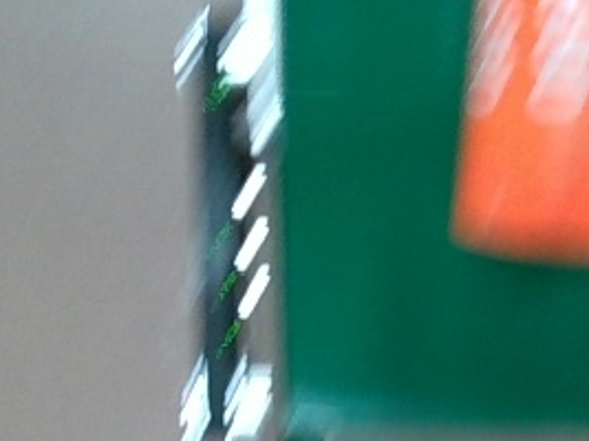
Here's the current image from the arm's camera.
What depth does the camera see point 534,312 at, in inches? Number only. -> 9.1
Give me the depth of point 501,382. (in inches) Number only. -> 9.3
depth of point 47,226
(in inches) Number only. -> 12.1
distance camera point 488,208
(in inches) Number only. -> 8.5
